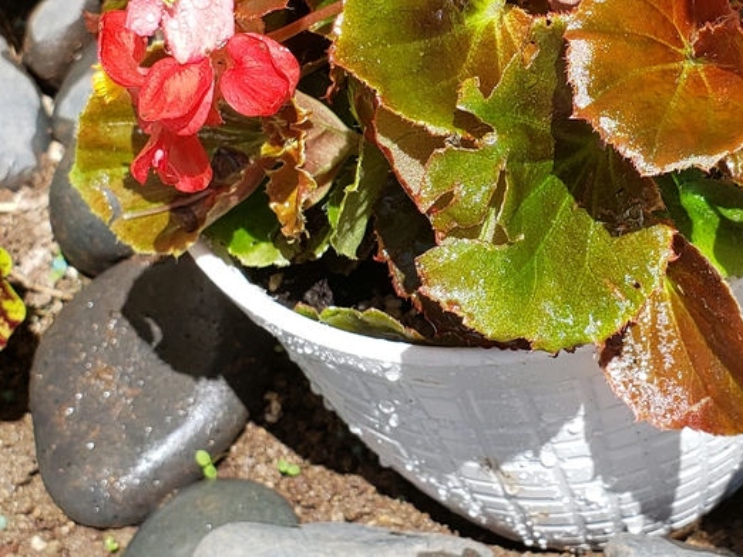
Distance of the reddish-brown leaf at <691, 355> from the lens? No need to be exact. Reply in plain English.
The depth of the reddish-brown leaf at <691, 355> is 0.51m.
